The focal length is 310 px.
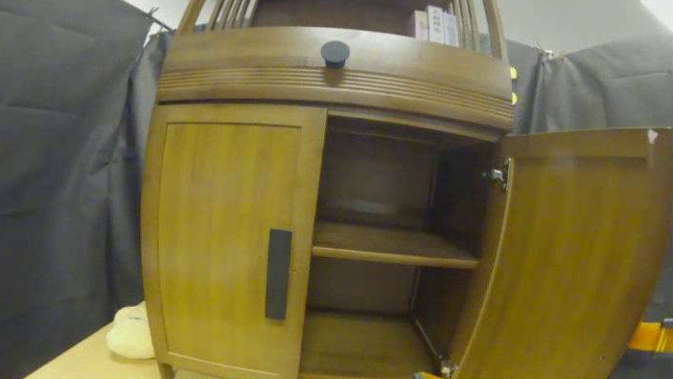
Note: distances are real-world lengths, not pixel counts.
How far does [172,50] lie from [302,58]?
0.758 ft

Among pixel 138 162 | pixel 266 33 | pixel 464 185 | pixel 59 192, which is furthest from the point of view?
pixel 138 162

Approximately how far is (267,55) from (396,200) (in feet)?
1.779

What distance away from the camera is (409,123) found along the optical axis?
429mm

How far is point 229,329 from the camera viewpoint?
0.433 meters

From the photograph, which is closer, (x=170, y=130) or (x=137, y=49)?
(x=170, y=130)

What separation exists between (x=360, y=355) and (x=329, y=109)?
0.523 metres

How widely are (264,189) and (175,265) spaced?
0.669 ft

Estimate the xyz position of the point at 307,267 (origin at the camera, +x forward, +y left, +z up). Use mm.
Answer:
(431, 42, -128)

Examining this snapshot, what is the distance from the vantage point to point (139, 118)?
1217 mm

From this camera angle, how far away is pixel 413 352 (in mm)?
565

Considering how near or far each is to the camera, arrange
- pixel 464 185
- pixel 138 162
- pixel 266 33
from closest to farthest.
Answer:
pixel 266 33 < pixel 464 185 < pixel 138 162

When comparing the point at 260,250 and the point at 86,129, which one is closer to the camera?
the point at 260,250

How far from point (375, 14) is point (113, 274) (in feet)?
5.117

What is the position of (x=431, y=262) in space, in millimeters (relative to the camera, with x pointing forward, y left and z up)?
(458, -153, -128)

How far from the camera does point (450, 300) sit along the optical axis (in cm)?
55.2

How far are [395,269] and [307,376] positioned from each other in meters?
0.439

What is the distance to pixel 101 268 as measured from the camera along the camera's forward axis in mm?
1014

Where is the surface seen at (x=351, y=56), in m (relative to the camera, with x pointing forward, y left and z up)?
(0.419, -0.024, 0.227)

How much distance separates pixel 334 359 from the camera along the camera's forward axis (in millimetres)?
506

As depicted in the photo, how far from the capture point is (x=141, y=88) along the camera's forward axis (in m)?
1.213

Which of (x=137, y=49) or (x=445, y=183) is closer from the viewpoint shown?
(x=445, y=183)

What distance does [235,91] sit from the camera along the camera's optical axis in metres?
0.419
